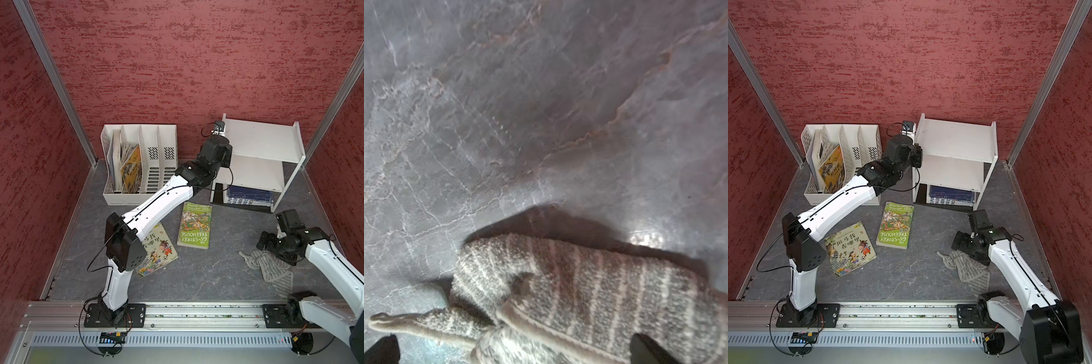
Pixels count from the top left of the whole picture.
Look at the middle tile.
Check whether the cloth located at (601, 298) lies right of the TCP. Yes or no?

Yes

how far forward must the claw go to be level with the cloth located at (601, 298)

Looks like 3.4 cm.

